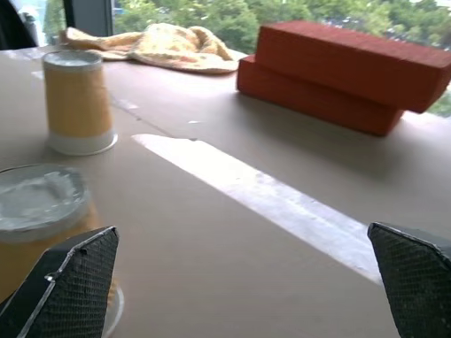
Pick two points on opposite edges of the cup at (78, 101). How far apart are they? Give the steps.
True size ~ 5.8 cm
Endpoints: (46, 104), (108, 100)
Apparent size = sqrt((108 - 46)**2 + (104 - 100)**2) = 62 px
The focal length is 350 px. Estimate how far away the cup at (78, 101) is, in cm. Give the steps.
Depth = focal length * true size / apparent size = 350 * 5.8 / 62 = 32.7 cm
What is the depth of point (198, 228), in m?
0.265
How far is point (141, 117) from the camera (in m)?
0.431
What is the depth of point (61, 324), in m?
0.067
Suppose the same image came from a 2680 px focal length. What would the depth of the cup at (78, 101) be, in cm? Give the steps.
Depth = focal length * true size / apparent size = 2680 * 5.8 / 62 = 250.7 cm
